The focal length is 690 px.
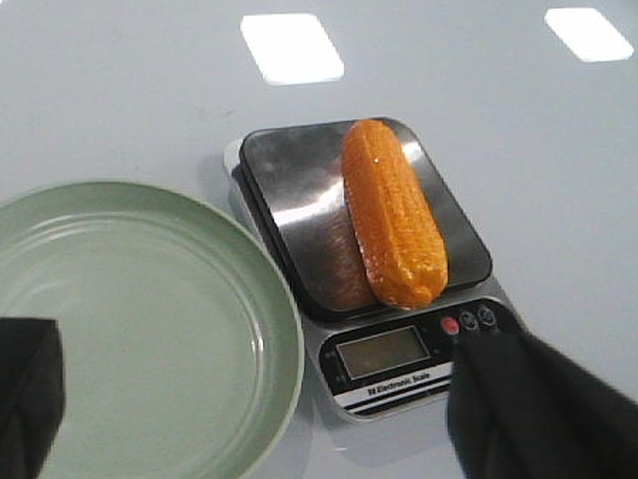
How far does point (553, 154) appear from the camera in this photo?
607 mm

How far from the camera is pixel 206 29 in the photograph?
560 millimetres

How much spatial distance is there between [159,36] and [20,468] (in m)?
0.49

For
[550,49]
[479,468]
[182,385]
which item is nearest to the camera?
[479,468]

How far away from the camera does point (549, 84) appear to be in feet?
2.19

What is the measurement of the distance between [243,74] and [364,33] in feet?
0.47

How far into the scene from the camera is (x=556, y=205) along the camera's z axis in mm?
567

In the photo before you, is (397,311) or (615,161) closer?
(397,311)

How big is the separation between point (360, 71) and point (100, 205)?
0.914ft

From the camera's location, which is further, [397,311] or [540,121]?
[540,121]

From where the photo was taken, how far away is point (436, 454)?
1.329 feet

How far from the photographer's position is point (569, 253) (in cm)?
53.8

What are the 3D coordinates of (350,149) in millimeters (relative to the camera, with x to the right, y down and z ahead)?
(20, -56, 437)

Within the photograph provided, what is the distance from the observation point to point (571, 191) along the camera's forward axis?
58.4 cm

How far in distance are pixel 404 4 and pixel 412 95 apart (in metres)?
0.13

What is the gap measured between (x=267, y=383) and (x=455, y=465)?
117 mm

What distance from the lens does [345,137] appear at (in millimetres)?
448

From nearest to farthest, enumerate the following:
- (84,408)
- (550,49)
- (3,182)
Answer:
(84,408), (3,182), (550,49)

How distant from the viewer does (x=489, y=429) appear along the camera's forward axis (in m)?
0.10

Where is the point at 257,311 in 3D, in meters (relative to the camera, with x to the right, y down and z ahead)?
(-0.035, 0.042, 0.401)

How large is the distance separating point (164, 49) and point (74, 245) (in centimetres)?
20.6

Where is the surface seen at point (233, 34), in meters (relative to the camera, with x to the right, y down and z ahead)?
(-0.070, -0.170, 0.568)

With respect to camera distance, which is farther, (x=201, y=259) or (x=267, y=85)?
(x=267, y=85)
